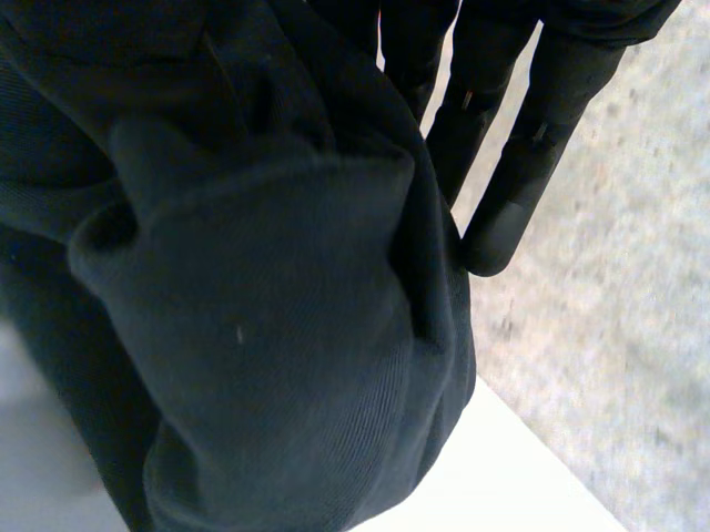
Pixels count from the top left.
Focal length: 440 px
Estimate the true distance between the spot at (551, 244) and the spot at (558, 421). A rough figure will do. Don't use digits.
Twenty-two centimetres.
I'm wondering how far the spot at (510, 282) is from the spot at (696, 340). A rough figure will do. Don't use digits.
Twenty-one centimetres.
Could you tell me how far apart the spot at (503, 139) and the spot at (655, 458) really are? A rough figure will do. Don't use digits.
Forty-two centimetres.
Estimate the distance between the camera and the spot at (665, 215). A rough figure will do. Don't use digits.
Fifty-one centimetres.
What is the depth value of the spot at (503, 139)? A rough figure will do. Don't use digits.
Fifty-seven centimetres.
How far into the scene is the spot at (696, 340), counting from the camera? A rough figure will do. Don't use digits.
Forty-nine centimetres.
